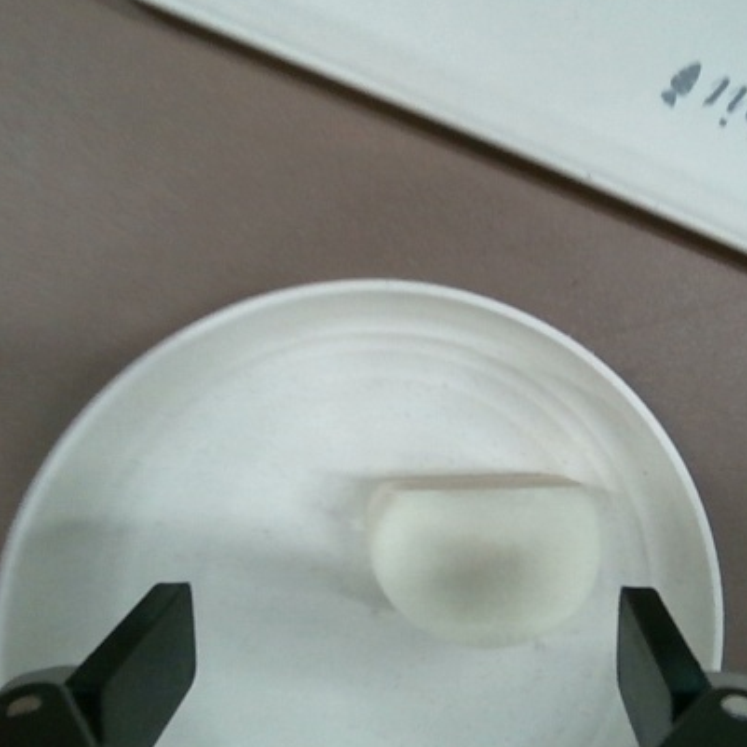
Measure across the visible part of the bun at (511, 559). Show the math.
Actual size ≈ 6.2 cm
Opposite edges: (369, 559), (600, 559)
Size in the image = 600 − 369 = 231 px
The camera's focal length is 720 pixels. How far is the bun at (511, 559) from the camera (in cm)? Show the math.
Distance from the camera = focal length × actual size ÷ size in the image = 720 × 6.2 ÷ 231 = 19.3 cm
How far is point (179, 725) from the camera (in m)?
0.21
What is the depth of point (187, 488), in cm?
20.4
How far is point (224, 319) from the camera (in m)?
0.19
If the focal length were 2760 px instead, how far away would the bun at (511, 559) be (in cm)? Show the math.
Distance from the camera = focal length × actual size ÷ size in the image = 2760 × 6.2 ÷ 231 = 74.1 cm
